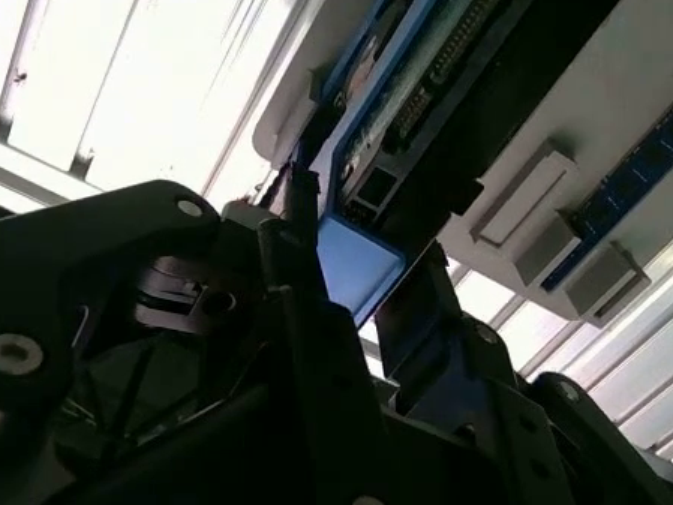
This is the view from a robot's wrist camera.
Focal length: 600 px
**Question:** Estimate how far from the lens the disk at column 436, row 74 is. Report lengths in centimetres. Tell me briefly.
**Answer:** 12.2 cm, roughly.

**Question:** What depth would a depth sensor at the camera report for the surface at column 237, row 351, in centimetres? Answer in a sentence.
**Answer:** It's roughly 10.4 cm from the lens.

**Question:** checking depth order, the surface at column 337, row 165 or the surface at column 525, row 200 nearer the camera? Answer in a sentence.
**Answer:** The closer one is the surface at column 337, row 165.

